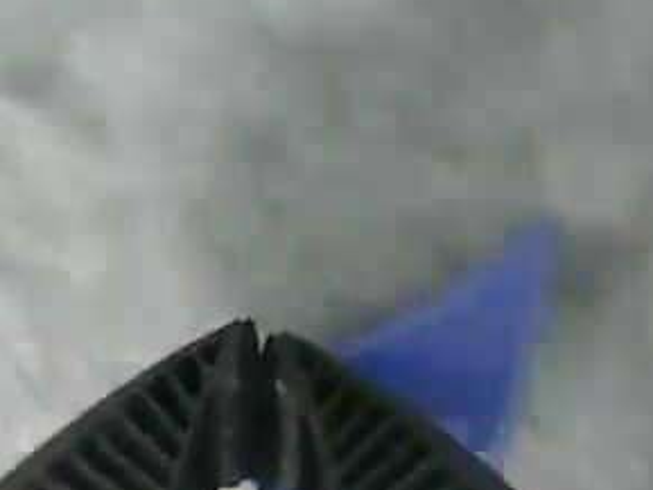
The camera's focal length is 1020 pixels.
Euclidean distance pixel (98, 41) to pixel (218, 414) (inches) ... 1.9
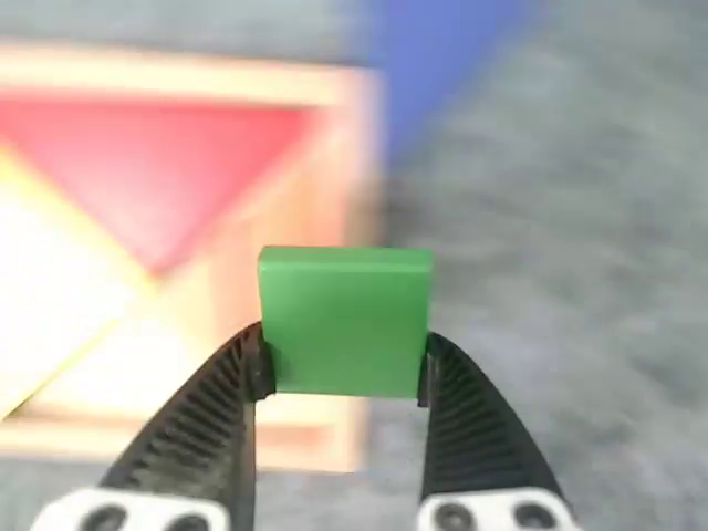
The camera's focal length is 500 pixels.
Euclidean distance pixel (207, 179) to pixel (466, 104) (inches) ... 2.8
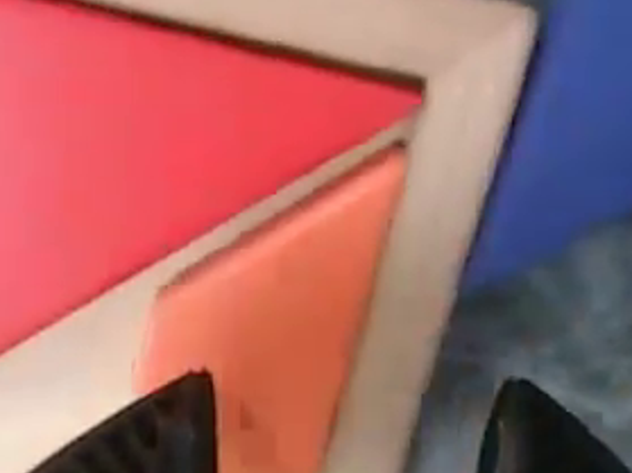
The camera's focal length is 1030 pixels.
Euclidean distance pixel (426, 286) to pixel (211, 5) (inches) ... 1.6
